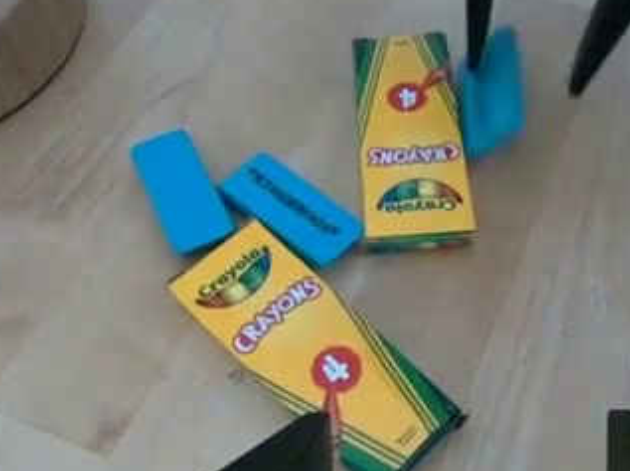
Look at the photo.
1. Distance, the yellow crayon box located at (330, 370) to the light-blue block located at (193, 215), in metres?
0.077
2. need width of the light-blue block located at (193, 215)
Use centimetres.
2.2
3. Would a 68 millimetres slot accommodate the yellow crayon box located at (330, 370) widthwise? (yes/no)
yes
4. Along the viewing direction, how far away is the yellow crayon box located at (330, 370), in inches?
7.6
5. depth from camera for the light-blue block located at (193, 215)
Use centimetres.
22.0
